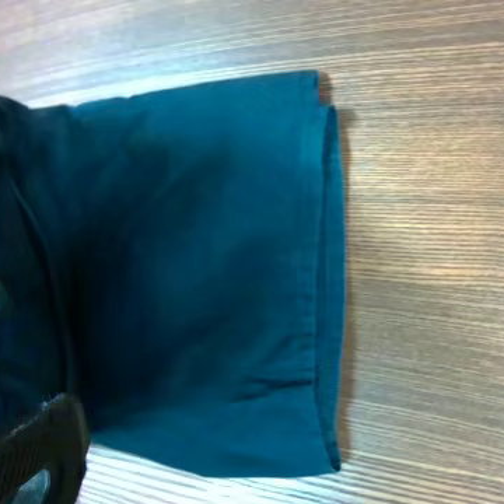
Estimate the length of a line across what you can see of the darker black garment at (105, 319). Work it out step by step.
True span: about 27.8 cm
Edges: (103, 442), (109, 99)
Apparent span = sqrt((109 - 103)^2 + (442 - 99)^2) = 343 px
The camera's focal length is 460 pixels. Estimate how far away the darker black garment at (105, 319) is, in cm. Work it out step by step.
Depth = focal length * true span / apparent span = 460 * 27.8 / 343 = 37.3 cm
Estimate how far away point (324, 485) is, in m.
0.32
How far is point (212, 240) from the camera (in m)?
0.33
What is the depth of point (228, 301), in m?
0.33
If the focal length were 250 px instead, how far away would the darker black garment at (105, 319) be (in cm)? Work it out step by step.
Depth = focal length * true span / apparent span = 250 * 27.8 / 343 = 20.3 cm
